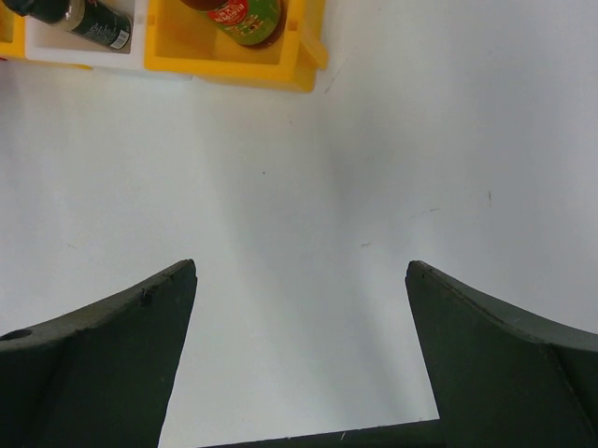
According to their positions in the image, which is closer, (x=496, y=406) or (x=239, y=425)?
(x=496, y=406)

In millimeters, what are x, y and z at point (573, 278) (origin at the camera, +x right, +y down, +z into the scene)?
(202, 39, 270)

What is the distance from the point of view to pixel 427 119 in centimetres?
28.7

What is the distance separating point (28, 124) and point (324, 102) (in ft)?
1.140

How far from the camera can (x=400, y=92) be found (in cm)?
29.0

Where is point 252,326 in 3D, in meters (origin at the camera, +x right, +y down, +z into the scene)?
(-0.049, 0.097, 0.356)

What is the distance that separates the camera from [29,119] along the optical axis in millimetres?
411

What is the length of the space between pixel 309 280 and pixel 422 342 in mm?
205

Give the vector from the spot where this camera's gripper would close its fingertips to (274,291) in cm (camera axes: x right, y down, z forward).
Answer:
(-2.6, 4.5, 19.5)

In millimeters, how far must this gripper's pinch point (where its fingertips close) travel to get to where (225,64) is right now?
171

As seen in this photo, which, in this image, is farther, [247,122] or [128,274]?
[128,274]

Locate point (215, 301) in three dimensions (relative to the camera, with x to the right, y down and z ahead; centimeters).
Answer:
(-8.8, 7.5, 36.5)

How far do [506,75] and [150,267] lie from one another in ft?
1.203

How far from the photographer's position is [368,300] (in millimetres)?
319

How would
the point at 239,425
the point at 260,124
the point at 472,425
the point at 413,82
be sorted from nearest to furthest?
1. the point at 472,425
2. the point at 413,82
3. the point at 260,124
4. the point at 239,425

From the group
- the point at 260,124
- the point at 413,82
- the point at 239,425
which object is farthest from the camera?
the point at 239,425

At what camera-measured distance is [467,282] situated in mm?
293

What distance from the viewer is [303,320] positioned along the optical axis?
340mm

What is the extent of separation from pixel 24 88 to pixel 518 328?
0.520 meters

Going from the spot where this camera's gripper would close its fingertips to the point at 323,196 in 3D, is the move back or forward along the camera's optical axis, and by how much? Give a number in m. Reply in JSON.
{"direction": "forward", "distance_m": 0.170}

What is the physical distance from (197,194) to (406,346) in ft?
0.783

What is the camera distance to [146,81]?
35.9 cm

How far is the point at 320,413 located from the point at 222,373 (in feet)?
0.350

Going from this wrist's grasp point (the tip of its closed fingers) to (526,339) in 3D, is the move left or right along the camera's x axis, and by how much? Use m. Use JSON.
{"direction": "right", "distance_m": 0.046}

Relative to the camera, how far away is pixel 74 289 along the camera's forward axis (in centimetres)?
42.1

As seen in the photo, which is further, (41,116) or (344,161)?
(41,116)

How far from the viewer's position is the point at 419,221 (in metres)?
0.298
